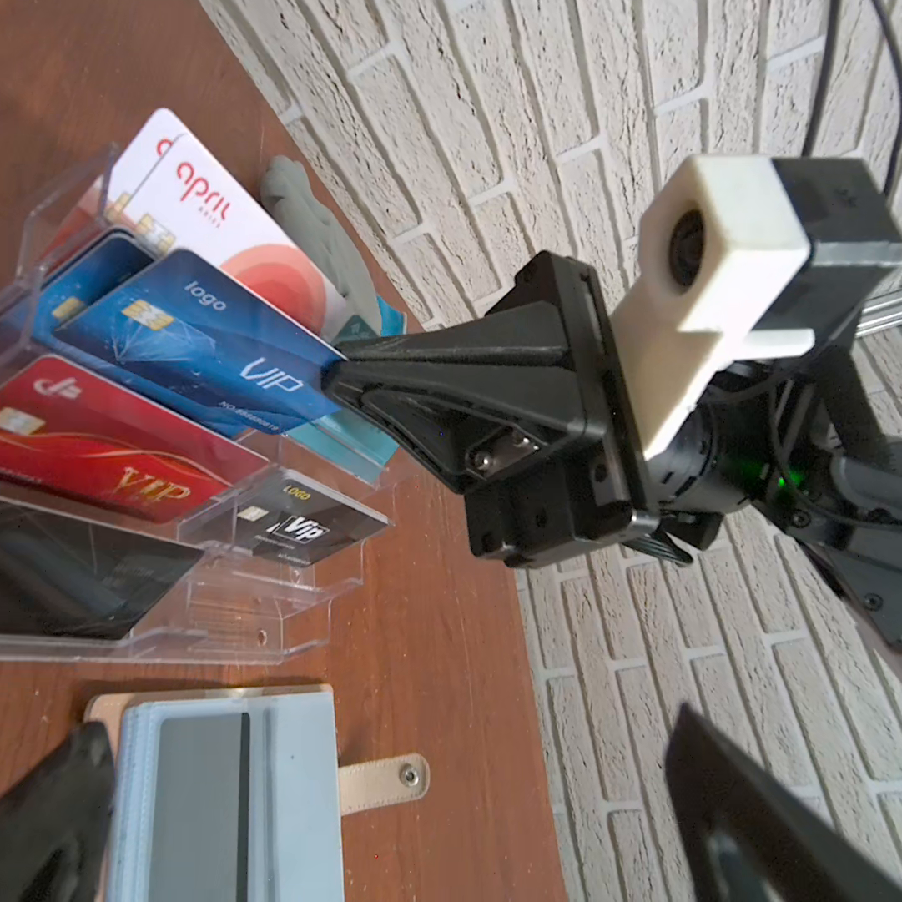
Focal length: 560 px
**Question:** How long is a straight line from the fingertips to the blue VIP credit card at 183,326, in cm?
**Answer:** ~10.5 cm.

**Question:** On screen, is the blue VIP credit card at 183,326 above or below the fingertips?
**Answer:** Above.

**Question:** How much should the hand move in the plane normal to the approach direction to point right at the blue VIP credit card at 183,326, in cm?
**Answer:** 5.3 cm left and 4.3 cm up.

